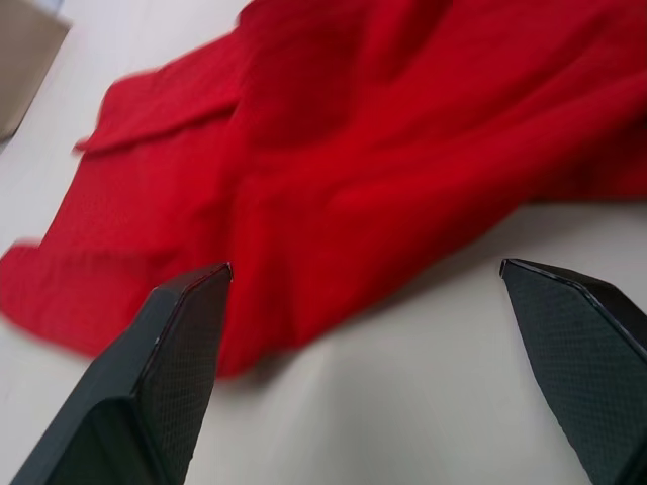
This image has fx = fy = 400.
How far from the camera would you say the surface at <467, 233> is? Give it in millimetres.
105 millimetres
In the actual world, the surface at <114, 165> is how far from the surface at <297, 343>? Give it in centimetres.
20.4 centimetres
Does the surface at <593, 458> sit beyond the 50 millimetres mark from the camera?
Yes
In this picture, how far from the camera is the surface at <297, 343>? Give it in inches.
4.8 inches
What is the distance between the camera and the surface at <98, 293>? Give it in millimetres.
206 millimetres
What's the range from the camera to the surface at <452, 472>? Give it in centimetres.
8.9 centimetres
